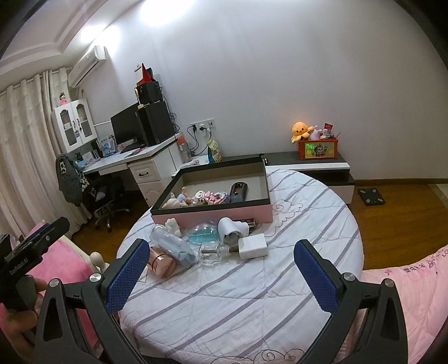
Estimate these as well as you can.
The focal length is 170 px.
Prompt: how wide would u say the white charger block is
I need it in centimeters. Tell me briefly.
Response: Maybe 5cm.

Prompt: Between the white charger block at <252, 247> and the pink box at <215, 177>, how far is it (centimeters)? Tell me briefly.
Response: It comes to 33cm.

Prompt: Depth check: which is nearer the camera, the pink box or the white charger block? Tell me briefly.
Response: Looks like the white charger block.

